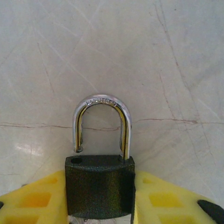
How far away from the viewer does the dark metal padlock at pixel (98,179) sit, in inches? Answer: 3.1 inches.
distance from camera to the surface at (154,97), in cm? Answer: The camera is 8.5 centimetres from the surface at (154,97).
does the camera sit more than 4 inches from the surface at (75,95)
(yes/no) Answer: no
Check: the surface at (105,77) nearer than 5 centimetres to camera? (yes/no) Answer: no
